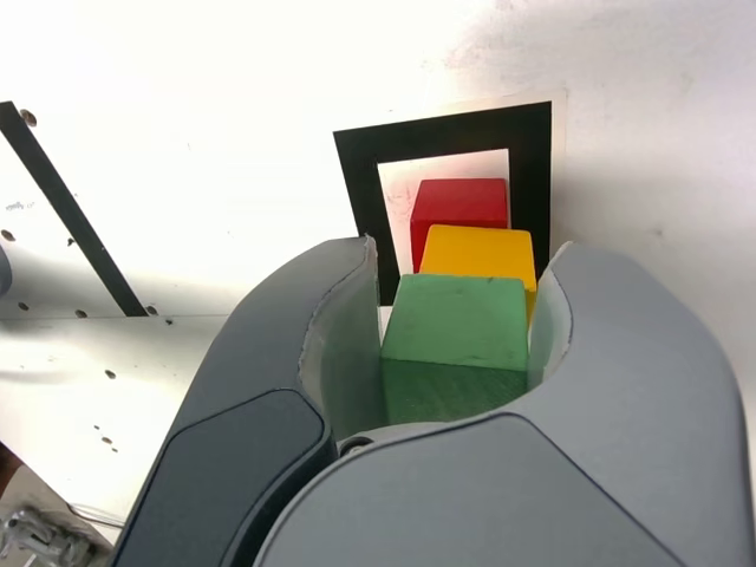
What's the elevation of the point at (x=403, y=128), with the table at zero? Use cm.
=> approximately 0.0 centimeters
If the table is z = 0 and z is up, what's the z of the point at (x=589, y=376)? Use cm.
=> approximately 15.8 centimeters
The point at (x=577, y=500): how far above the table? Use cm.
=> approximately 17.8 centimeters
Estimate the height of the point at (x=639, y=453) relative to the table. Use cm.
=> approximately 17.0 centimeters
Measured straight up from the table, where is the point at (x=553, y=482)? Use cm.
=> approximately 17.6 centimeters
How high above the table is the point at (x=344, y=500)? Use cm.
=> approximately 18.2 centimeters
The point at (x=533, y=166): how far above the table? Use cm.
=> approximately 0.0 centimeters
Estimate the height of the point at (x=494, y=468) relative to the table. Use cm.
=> approximately 17.5 centimeters
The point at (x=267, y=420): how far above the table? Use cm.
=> approximately 16.9 centimeters
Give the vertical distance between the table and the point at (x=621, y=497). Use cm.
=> approximately 17.7 centimeters
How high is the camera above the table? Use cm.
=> approximately 20.8 centimeters
